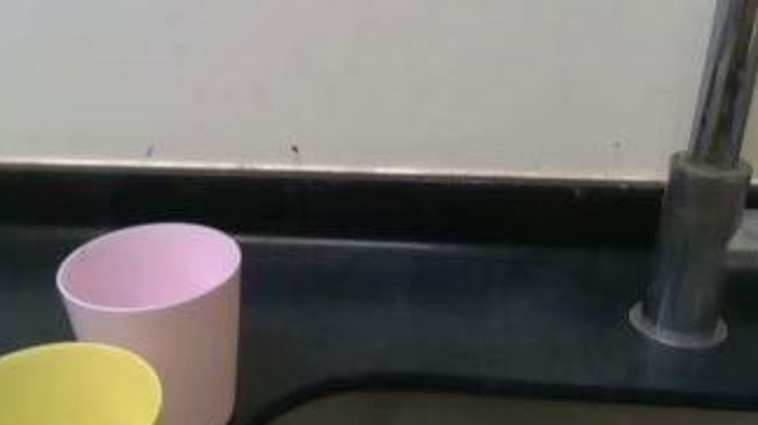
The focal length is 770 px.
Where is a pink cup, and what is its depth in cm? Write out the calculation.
Location: (146, 280)
Edge pixels: (78, 336), (238, 336)
Apparent size = 238 - 78 = 160 px
Actual size ~ 6.7 cm
Distance = focal length * actual size / apparent size = 770 * 6.7 / 160 = 32.2 cm
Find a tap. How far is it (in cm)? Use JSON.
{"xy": [716, 235], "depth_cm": 38.2}
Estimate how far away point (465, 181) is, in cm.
49.5
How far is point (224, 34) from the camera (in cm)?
48.8
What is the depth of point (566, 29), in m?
0.464
